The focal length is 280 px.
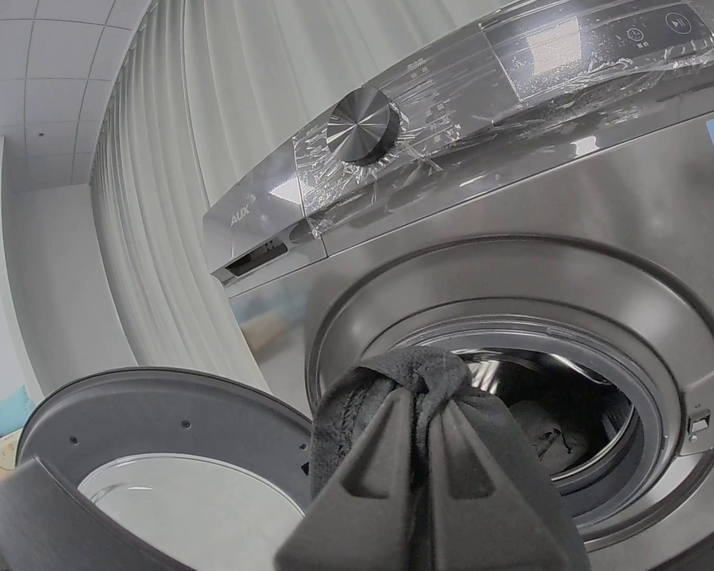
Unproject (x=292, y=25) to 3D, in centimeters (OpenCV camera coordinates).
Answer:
(-24.5, -79.2, 64.3)

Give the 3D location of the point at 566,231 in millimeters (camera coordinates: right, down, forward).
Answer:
(133, -32, 142)

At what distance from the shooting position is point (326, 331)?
0.297 metres

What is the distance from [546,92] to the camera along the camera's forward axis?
0.371 feet

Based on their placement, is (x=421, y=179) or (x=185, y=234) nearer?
(x=421, y=179)

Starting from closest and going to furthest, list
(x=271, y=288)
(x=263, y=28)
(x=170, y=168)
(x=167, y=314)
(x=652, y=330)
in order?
(x=652, y=330) < (x=271, y=288) < (x=263, y=28) < (x=170, y=168) < (x=167, y=314)

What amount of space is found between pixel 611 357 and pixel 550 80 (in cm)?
20.2

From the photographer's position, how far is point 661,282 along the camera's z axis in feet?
0.378

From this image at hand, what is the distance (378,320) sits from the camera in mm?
257

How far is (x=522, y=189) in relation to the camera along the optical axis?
0.148 m

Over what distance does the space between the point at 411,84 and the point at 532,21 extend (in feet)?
0.324

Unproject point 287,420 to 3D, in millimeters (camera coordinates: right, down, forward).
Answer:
(-83, 155, 308)

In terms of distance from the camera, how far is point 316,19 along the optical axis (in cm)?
62.7

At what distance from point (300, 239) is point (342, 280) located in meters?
0.056

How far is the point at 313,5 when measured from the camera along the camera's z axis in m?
0.612

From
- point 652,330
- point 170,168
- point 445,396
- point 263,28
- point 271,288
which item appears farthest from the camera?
point 170,168

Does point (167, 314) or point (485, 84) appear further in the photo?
point (167, 314)

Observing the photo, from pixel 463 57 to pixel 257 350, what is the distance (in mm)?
405

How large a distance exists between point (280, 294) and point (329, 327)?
6.8 centimetres

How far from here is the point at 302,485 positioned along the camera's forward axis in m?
0.298

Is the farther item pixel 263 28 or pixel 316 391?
pixel 263 28

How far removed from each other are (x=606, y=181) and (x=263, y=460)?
0.401 meters

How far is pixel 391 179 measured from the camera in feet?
0.626
